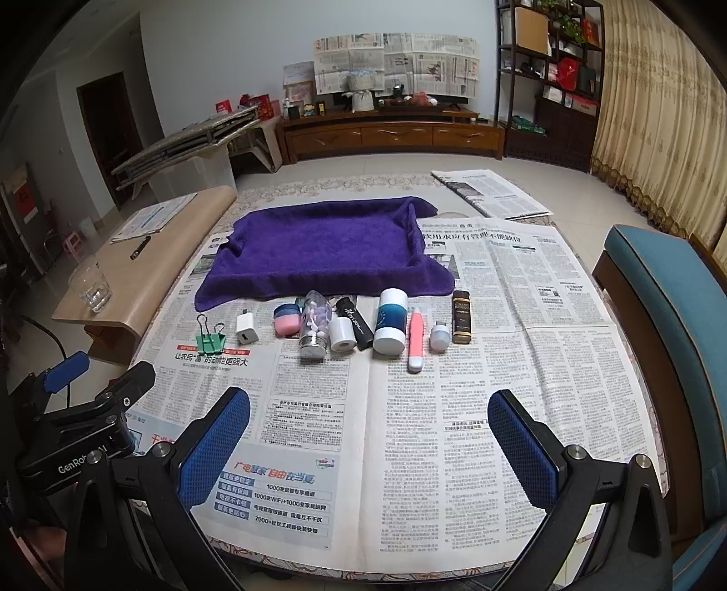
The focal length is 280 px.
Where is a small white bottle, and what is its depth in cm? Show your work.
Position in the image: (440, 335)
Edges: (440, 324), (440, 353)
Size in pixels = 353 − 324 = 29 px
Actual size ≈ 3.3 cm
Distance from the camera = focal length × actual size ÷ size in pixels = 280 × 3.3 ÷ 29 = 31.9 cm
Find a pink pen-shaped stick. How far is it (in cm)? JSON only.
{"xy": [415, 339], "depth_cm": 31.7}
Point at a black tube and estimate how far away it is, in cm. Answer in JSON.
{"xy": [356, 324], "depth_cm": 33.9}
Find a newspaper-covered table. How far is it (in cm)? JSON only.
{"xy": [523, 318], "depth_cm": 33.2}
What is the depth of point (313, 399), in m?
0.29
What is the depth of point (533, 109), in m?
1.79
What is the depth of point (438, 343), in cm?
30.9
